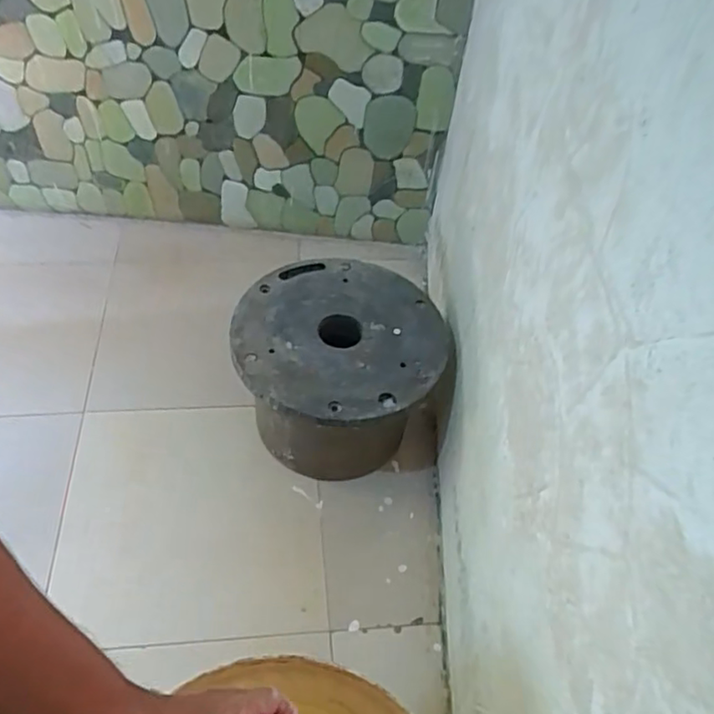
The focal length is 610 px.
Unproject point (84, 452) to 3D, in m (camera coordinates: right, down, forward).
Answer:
(-0.711, 0.250, 1.580)

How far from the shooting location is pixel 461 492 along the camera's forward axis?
1268mm

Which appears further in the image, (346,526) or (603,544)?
(346,526)

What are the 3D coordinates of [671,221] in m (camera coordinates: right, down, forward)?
(0.281, -0.121, 0.559)

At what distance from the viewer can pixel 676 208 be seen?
21.83 inches

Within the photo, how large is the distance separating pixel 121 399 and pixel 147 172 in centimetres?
79.7

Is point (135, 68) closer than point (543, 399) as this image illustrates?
No

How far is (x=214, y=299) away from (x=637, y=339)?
1551 mm

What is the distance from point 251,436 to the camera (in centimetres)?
160.5

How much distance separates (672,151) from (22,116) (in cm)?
189.7

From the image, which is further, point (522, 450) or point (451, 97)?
point (451, 97)

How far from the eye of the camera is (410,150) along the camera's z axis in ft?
6.41

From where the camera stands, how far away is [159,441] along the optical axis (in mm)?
1617

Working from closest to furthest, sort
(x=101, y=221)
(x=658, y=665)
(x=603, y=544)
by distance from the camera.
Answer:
(x=658, y=665), (x=603, y=544), (x=101, y=221)

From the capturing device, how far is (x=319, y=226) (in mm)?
2159

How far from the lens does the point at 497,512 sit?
0.97m

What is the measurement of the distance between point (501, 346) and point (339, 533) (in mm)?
649

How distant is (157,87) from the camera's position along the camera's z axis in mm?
1791

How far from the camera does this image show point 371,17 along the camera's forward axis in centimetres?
169.9

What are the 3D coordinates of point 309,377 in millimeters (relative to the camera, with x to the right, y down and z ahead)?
(-103, 45, 1330)

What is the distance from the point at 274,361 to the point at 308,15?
99.4 centimetres

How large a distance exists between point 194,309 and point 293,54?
81.1 centimetres

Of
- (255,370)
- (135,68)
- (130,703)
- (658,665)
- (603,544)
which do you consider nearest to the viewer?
(130,703)
